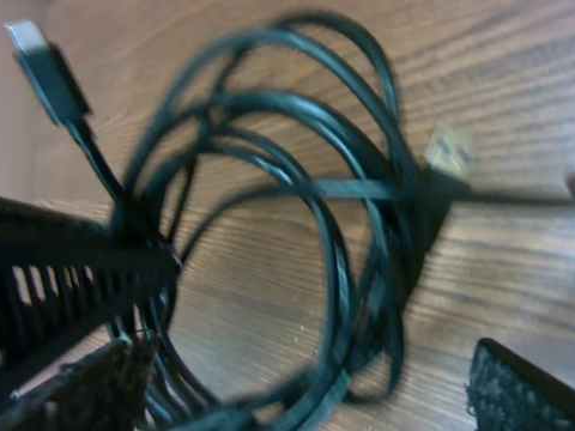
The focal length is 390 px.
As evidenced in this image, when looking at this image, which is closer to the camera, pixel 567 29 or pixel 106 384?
pixel 106 384

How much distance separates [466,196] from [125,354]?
7.50 inches

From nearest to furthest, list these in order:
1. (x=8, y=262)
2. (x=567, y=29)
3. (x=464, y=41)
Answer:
1. (x=8, y=262)
2. (x=567, y=29)
3. (x=464, y=41)

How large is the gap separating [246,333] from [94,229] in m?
0.207

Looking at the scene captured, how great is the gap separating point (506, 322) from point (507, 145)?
0.094 meters

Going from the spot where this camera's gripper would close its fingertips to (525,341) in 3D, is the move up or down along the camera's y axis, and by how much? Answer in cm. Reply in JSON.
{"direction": "down", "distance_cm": 3.0}

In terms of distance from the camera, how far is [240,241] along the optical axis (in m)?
0.346

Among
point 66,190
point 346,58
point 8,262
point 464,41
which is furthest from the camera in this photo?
point 66,190

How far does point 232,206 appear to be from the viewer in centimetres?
35.4

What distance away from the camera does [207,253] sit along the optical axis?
1.243ft

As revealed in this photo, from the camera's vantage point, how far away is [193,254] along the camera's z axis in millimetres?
393

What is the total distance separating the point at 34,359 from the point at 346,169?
202mm

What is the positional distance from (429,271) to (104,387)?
192mm

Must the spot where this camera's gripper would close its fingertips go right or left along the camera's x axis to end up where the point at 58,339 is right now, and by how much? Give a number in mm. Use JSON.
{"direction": "left", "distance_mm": 83}

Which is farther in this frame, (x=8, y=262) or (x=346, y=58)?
(x=346, y=58)

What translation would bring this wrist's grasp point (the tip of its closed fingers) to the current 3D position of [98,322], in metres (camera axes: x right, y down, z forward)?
(-0.074, 0.004, 0.050)

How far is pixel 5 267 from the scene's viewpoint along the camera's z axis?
123 mm

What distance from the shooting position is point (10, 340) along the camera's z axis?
0.421 ft

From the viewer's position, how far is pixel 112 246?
147 mm

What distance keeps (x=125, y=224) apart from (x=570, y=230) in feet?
0.662

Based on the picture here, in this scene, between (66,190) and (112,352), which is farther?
(66,190)

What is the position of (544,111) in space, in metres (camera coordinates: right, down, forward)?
(0.131, -0.053, 0.187)

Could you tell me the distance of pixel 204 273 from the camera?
0.380 meters

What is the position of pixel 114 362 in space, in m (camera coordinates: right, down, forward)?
(-0.034, 0.029, 0.078)

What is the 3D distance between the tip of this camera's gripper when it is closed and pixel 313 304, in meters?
0.194

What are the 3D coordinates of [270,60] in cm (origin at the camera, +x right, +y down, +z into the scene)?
(-1.4, -13.2, 33.2)

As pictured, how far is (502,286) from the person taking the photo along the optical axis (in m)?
0.197
